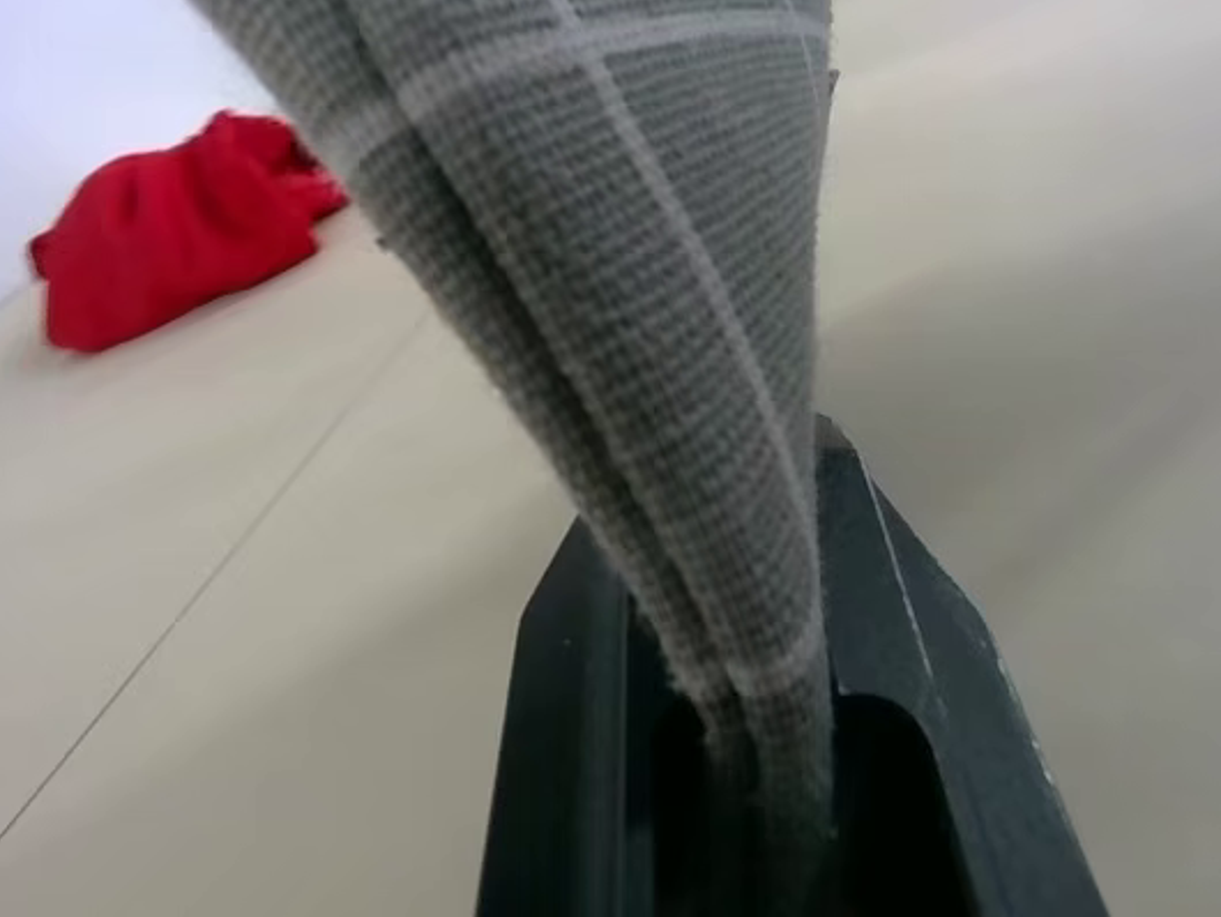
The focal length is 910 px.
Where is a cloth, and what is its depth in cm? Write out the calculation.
Position in the image: (164, 231)
Endpoints: (147, 153), (211, 299)
Span in the image = √((211 - 147)² + (299 - 153)²) = 159 px
Real span ≈ 8.5 cm
Depth = focal length × real span / span in the image = 910 × 8.5 / 159 = 48.6 cm
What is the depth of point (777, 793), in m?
0.058
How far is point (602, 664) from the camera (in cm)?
6.3
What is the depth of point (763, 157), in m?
0.065
